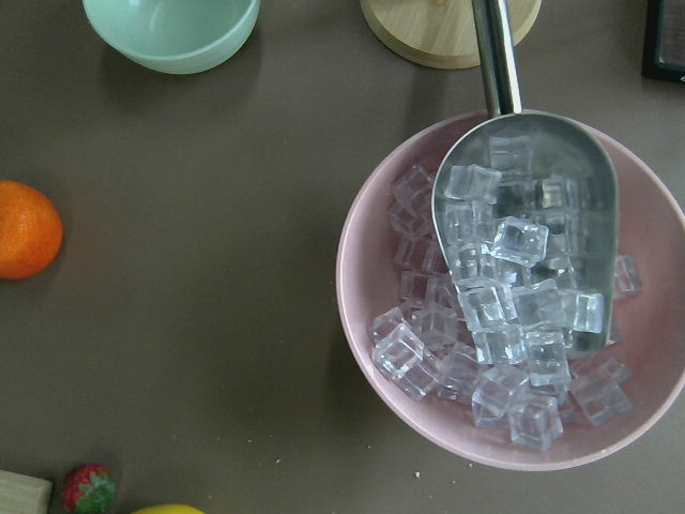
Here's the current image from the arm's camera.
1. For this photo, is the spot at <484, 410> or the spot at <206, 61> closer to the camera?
Looks like the spot at <484, 410>.
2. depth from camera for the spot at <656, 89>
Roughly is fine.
That's 15in.
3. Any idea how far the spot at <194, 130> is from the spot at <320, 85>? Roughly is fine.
~4in
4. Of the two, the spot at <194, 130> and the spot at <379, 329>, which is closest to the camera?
the spot at <379, 329>
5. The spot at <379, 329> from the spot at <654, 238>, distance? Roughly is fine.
7in
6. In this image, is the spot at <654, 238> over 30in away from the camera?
Nope
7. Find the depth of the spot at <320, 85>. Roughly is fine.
That's 16in.
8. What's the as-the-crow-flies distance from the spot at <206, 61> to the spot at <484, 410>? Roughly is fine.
It comes to 12in.
